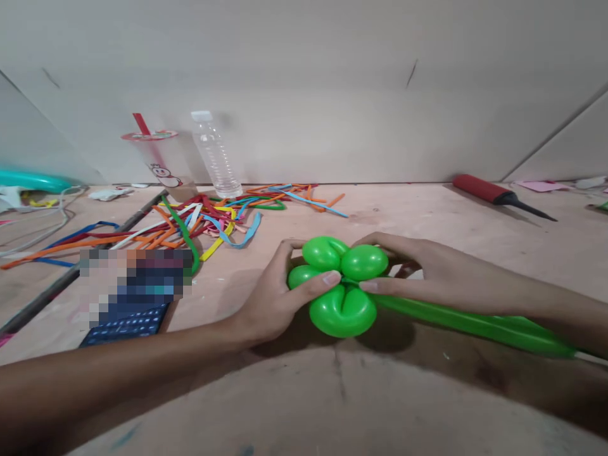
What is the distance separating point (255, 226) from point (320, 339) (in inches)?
10.48

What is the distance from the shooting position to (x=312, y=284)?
0.180 m

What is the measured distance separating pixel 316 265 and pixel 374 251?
0.060 meters

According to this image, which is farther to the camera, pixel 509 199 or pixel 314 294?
pixel 509 199

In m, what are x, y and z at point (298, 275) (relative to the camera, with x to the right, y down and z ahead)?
(-0.006, 0.066, 0.215)

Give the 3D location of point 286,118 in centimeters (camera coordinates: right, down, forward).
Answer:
(-5.6, -46.1, 63.7)

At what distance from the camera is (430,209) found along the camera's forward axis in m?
0.469

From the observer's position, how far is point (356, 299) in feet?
0.609

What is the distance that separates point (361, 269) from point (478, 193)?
0.524 meters

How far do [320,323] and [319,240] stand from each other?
0.325 feet

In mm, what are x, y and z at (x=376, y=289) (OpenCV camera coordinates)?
(64, 74, 185)

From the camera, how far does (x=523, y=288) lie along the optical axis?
0.157 meters

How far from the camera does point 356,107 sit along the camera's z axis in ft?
2.116

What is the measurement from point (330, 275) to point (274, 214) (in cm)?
28.9

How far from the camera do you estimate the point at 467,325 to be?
0.209 meters

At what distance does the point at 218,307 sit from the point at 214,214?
0.244 m

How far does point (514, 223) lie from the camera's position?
0.433m

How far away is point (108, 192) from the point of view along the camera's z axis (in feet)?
1.605

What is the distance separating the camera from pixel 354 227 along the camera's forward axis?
1.320ft
